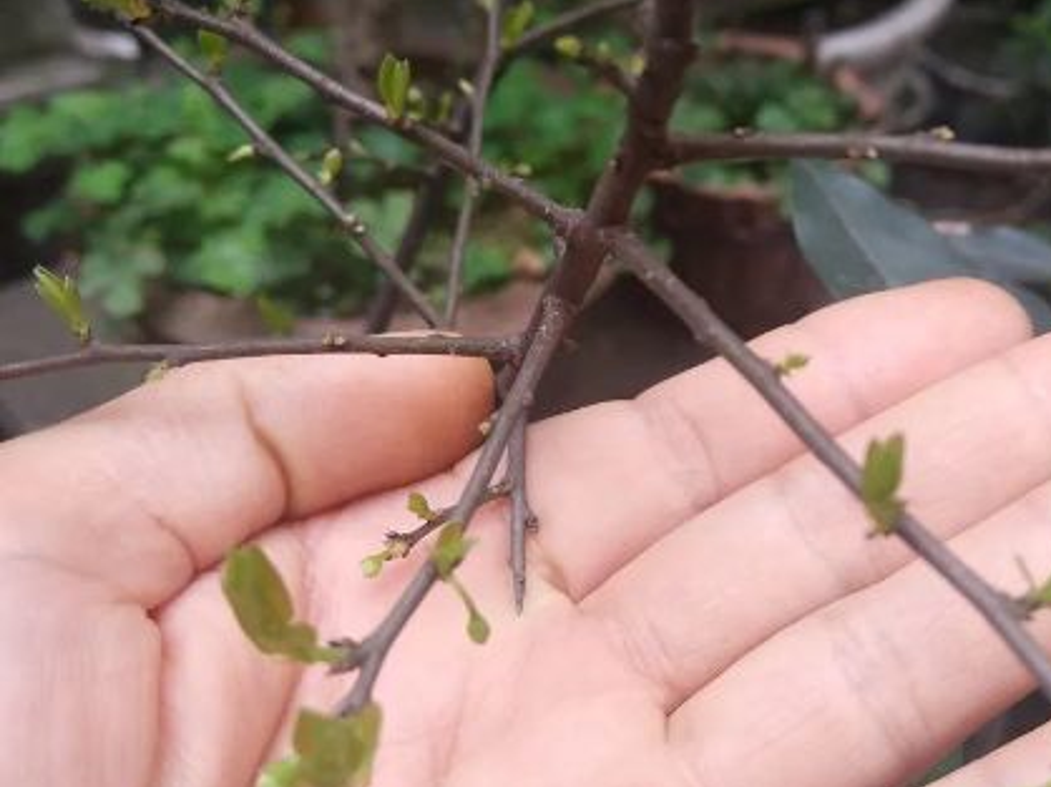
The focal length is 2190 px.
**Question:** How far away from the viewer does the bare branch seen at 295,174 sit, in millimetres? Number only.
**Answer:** 286

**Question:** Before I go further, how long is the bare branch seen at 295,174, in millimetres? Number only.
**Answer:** 55

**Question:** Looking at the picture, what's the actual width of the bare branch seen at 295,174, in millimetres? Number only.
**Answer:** 2

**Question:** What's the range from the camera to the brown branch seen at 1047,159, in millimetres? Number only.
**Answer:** 246

